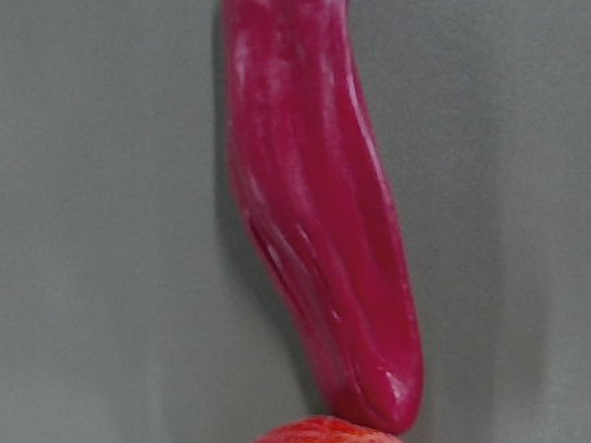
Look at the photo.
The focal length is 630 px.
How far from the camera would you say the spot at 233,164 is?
About 15.1 centimeters.
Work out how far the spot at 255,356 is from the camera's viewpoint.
About 18.6 centimeters.
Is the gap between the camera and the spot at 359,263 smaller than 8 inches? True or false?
True.
